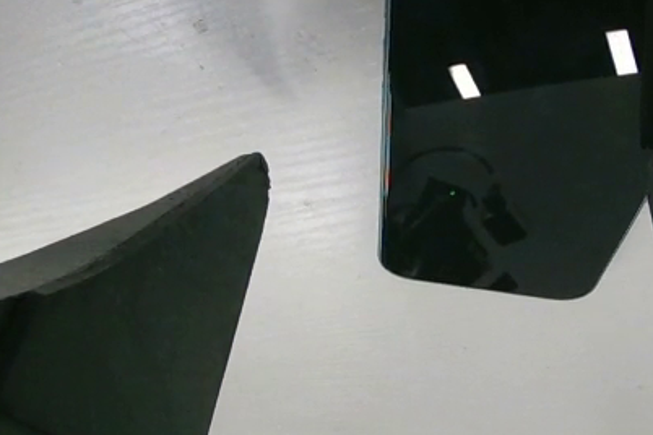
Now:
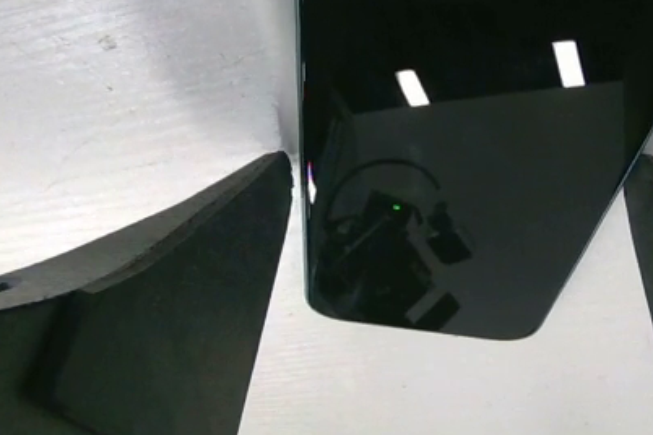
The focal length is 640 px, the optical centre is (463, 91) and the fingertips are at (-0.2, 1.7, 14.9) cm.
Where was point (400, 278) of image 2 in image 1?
[457, 259]
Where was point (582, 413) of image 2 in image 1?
[636, 367]
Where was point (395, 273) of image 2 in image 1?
[452, 254]
